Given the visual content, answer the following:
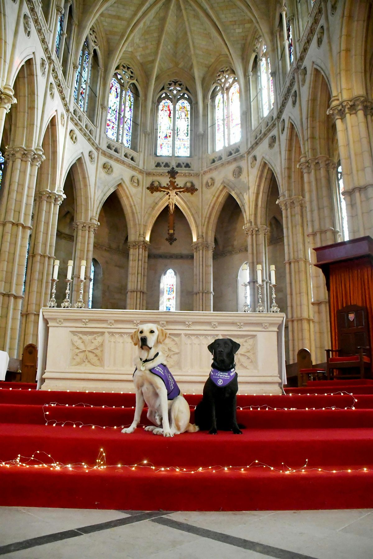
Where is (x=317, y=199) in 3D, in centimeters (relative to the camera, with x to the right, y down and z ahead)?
(385, -236, 1249)

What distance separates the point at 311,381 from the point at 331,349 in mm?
2383

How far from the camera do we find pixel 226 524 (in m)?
2.18

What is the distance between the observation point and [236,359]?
657 centimetres

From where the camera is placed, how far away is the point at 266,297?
17.3 m

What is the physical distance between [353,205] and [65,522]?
946cm

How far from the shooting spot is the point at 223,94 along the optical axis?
21.8 m

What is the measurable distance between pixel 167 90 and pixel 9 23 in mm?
12995

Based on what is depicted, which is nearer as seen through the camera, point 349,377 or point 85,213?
point 349,377

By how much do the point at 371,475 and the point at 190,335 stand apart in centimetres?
427

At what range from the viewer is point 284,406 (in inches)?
187

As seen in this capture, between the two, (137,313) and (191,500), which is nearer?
(191,500)

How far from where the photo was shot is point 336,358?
8.60m

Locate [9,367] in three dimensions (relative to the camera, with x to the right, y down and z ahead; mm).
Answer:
(-4500, 2244, 10828)

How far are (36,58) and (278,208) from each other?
488 inches

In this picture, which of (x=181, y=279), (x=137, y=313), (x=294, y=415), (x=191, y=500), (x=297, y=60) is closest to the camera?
(x=191, y=500)

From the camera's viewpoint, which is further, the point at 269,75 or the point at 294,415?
the point at 269,75

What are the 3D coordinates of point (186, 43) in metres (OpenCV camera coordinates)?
(-0.01, -12.26, 22.11)

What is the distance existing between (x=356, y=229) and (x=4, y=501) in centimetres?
917

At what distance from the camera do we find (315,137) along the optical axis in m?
13.2

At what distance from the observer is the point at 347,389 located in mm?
6449

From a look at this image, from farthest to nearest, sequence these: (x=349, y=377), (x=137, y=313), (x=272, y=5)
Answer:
1. (x=272, y=5)
2. (x=349, y=377)
3. (x=137, y=313)

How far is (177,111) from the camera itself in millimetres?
22922
